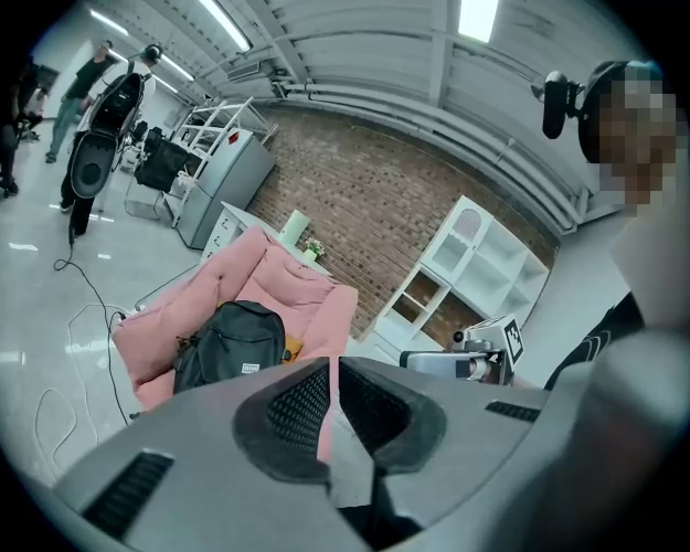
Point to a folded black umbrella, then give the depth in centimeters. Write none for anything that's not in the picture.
none
Where in the image do you see a backpack, and how far from the camera (in centimeters)? Write none for anything that's not in the picture.
(227, 343), 41.6cm
